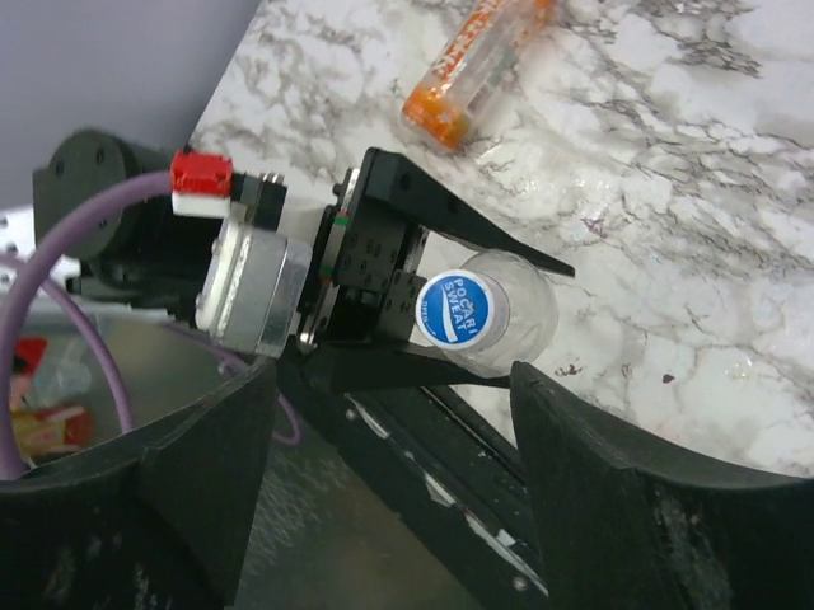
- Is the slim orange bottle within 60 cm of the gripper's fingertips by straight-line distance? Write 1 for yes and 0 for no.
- 1
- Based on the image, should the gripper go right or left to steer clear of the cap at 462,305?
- Left
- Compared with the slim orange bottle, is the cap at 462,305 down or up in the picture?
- Down
